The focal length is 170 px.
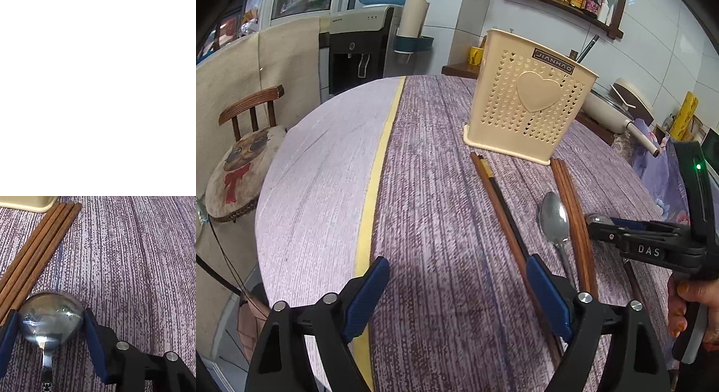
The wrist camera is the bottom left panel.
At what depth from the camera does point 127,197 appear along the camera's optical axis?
0.666ft

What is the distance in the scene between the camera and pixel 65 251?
0.15m

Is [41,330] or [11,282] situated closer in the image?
[41,330]

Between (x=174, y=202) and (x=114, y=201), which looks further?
(x=174, y=202)

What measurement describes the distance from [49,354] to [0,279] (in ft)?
0.26

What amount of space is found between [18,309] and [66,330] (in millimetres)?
37

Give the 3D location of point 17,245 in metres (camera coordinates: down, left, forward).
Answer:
(-0.046, 0.075, 0.145)

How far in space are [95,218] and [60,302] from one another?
0.11 m

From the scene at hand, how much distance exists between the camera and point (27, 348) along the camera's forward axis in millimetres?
114

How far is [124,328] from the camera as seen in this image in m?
0.14

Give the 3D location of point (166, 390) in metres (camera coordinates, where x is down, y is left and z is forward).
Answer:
(0.042, -0.033, 0.064)

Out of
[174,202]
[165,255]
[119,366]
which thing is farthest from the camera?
[174,202]

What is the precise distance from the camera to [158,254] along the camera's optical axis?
172mm

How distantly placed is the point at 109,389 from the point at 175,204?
252 mm

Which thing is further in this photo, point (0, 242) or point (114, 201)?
point (114, 201)

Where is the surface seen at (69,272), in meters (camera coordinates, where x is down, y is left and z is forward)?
(-0.018, 0.024, 0.144)

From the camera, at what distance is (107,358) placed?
0.08 meters

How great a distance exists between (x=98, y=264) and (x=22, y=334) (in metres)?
0.09

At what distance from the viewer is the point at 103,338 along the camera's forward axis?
0.09 m

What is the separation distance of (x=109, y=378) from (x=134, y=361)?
0.01 meters

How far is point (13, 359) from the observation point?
0.11 metres

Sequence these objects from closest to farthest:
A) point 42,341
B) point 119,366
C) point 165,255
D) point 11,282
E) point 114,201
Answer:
point 119,366
point 42,341
point 11,282
point 165,255
point 114,201

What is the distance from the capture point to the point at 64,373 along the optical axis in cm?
11.4
